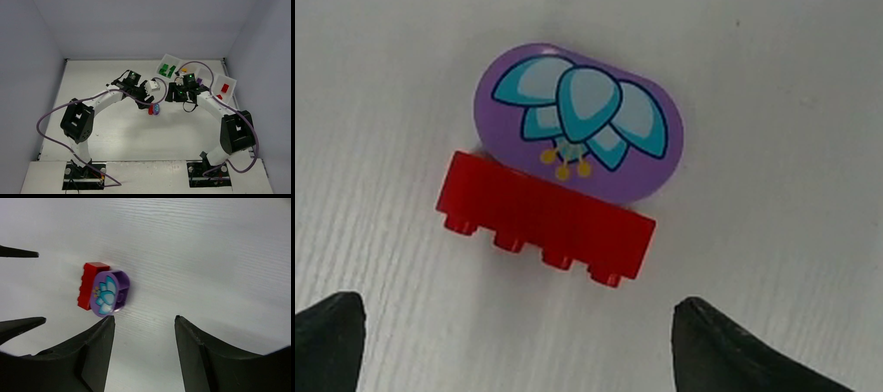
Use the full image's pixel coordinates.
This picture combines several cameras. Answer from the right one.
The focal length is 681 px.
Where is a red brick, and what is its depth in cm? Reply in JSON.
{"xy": [545, 219], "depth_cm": 20.1}
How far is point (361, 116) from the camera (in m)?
0.228
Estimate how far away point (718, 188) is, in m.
0.231
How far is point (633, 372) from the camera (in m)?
0.236
